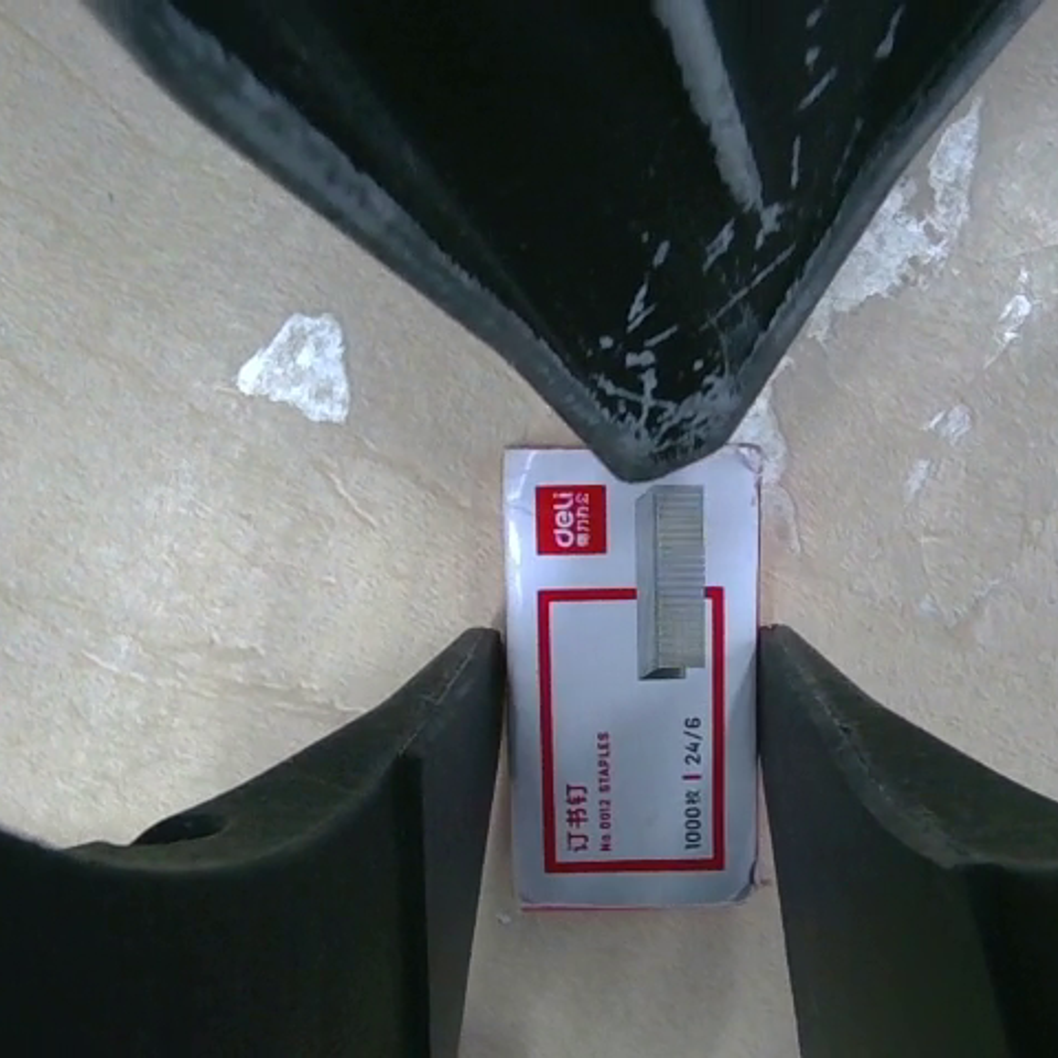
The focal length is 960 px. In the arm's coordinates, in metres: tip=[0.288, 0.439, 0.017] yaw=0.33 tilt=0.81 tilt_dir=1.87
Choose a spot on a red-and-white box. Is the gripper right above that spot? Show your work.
Red-and-white box: pixel (629, 552)
Going straight down, the gripper lands at: (626, 642)
Gap right in the picture ~ 0.000 m
Gap up in the picture ~ 0.015 m
Picture right, in the arm's axes = (cos(yaw), sin(yaw)) = (cos(0.33), sin(0.33)) = (0.946, 0.324)
Picture up, in the arm's axes = (-sin(yaw), cos(yaw)) = (-0.324, 0.946)
Move = gap right * picture right + gap up * picture up = 0.000 * (0.946, 0.324) + 0.015 * (-0.324, 0.946) = (-0.005, 0.014) m
Goal = tip + move = (0.288, 0.439) + (-0.005, 0.014) = (0.283, 0.453) m
Length of the move = sqrt((-0.005)**2 + 0.014**2) = 0.015 m
Lined up (within 0.02 m)? 0.015 < 0.02, so yes
